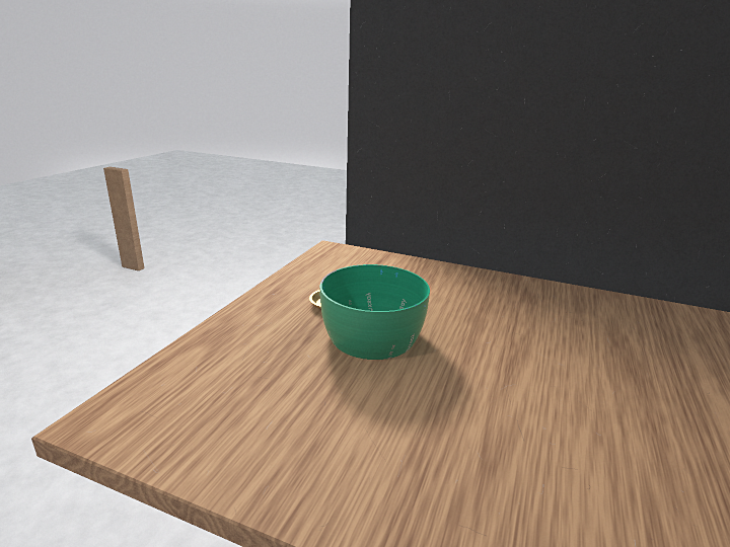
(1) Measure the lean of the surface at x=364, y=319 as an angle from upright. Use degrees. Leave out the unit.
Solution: 1
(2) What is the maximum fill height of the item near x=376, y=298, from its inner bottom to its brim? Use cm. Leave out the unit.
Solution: 8.1
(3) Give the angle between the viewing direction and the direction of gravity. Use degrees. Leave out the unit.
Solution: 66
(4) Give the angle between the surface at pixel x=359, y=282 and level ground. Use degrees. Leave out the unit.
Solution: 85
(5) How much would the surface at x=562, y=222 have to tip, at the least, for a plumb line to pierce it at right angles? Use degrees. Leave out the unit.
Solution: 90
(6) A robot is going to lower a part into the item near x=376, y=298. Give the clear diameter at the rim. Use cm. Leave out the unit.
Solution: 15.5
